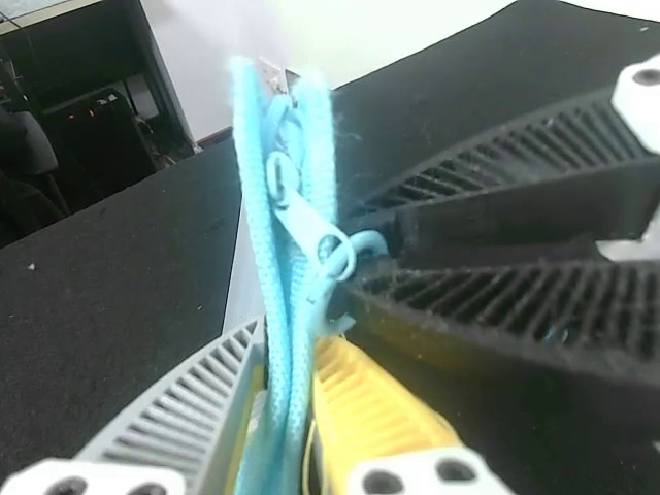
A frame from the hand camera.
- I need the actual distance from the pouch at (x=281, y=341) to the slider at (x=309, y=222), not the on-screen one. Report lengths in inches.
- 1 inch
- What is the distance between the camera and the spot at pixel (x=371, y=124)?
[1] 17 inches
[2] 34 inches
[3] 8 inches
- 1
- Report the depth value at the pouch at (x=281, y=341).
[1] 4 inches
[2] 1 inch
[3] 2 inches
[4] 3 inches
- 1
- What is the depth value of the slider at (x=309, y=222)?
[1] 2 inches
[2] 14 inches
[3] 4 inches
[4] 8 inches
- 3
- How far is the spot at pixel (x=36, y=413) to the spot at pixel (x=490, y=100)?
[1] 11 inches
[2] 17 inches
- 2
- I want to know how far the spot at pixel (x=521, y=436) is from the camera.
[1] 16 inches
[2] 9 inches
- 2
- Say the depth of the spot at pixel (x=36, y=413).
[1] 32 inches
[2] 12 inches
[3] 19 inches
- 2
